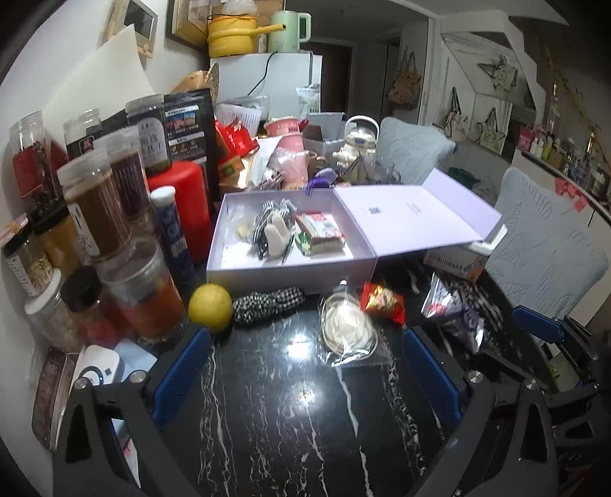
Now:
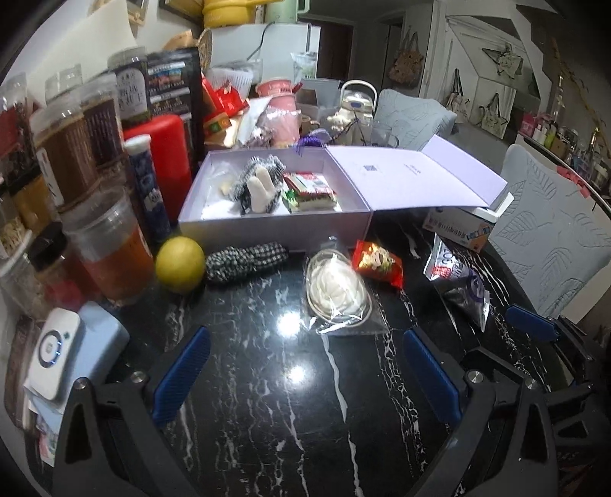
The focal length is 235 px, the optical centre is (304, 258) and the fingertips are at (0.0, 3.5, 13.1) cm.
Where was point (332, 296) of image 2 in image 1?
[343, 334]
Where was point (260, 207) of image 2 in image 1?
[276, 251]
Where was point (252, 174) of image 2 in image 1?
[268, 221]
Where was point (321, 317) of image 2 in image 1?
[335, 352]
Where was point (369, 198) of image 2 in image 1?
[374, 243]
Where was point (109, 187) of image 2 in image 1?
[138, 236]
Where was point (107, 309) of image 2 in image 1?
[141, 346]
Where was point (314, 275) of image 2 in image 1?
[328, 315]
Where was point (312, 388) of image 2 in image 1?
[329, 410]
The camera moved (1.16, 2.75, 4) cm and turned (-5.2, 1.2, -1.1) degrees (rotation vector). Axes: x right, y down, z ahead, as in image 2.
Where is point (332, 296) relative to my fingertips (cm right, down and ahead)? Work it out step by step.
Same point in image 1: (343, 334)
Lens distortion: too large to triangulate
Estimated depth ≈ 22.5 cm
Right of the camera = (x − centre x) × depth ÷ focal length = (332 − 304) × 22.5 ÷ 235 = 2.7 cm
Down from the camera = (y − centre y) × depth ÷ focal length = (296 − 258) × 22.5 ÷ 235 = 3.6 cm
From the fingertips = (right, down, depth) − fingertips = (2.7, 3.6, 22.5) − (0.0, 3.5, 13.1) = (2.7, 0.1, 9.4) cm
Between the fingers? no
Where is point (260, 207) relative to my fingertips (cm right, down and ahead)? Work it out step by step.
Same point in image 1: (276, 251)
Lens distortion: too large to triangulate
Estimated depth ≈ 31.5 cm
Right of the camera ≈ -6.1 cm
Down from the camera ≈ -7.1 cm
From the fingertips = (right, down, depth) − fingertips = (-6.1, -7.1, 31.5) − (0.0, 3.5, 13.1) = (-6.1, -10.6, 18.4) cm
Between the fingers? no
